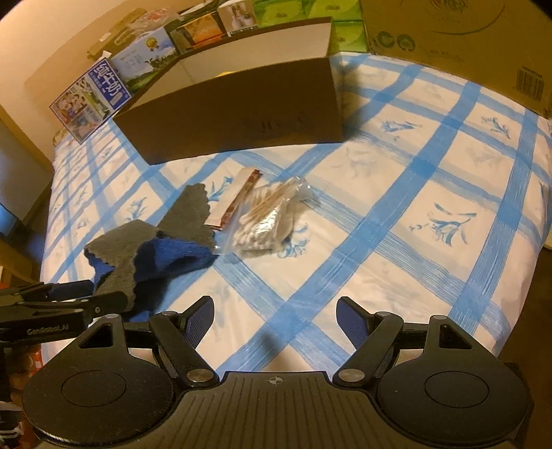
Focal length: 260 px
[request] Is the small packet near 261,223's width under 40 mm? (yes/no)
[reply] no
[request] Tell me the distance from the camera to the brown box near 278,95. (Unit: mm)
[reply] about 262 mm
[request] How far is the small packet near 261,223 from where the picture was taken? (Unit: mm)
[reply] about 241 mm
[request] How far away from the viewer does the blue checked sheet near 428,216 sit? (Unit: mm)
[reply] about 217 mm
